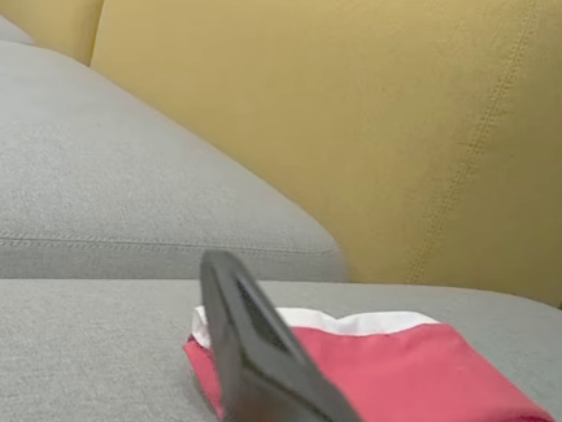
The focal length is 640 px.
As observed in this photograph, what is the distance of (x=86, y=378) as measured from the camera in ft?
0.968

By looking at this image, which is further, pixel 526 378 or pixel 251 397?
pixel 526 378

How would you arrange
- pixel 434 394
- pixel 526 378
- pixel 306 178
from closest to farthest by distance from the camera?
pixel 434 394
pixel 526 378
pixel 306 178

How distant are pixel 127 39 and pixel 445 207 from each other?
899 millimetres

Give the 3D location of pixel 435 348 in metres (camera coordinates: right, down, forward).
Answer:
(0.074, 0.070, 0.357)

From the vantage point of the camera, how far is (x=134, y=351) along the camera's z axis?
336 millimetres

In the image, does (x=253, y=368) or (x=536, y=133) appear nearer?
(x=253, y=368)

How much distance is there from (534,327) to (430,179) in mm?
223

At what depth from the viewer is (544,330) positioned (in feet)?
2.062

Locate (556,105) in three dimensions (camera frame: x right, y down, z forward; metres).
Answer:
(0.277, -0.110, 0.786)

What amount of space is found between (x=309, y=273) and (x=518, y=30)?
330 mm

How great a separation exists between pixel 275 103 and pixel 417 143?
259 millimetres

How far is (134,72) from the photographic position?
137.3 centimetres

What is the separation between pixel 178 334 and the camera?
370mm

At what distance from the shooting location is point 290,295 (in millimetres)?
492

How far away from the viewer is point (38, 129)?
72.4 cm

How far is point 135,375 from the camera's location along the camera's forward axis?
0.312 m

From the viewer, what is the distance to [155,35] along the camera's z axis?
1.325m

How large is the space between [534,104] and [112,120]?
0.492 m

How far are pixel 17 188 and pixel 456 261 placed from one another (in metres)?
0.508

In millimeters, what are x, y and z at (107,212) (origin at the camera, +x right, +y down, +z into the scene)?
(-165, 1, 608)

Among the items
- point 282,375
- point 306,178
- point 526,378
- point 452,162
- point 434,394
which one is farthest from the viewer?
point 306,178
